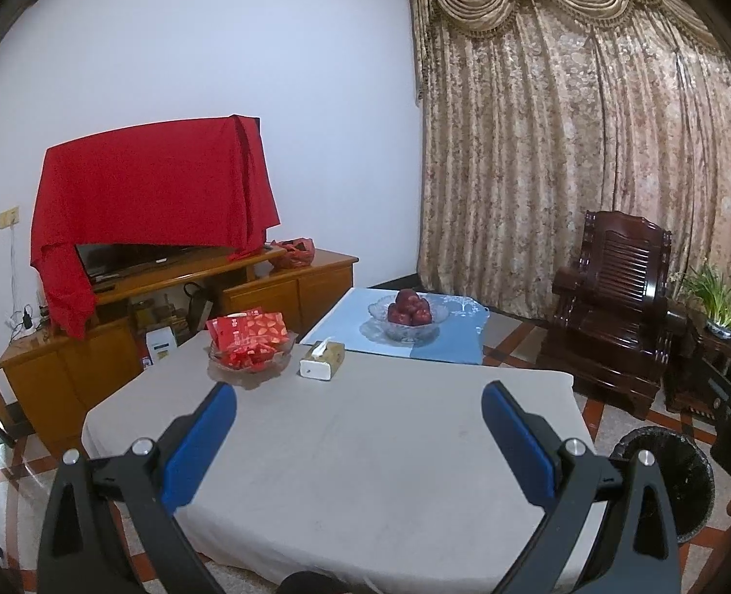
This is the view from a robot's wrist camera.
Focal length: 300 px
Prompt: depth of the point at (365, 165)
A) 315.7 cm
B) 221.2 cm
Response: B

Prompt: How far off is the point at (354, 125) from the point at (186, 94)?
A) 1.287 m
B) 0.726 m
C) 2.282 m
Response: A

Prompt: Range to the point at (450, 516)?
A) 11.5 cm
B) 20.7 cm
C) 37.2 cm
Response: C

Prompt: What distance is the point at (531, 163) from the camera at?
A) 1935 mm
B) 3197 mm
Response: A

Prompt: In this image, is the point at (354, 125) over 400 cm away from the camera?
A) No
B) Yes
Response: A

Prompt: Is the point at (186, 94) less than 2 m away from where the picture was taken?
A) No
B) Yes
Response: B

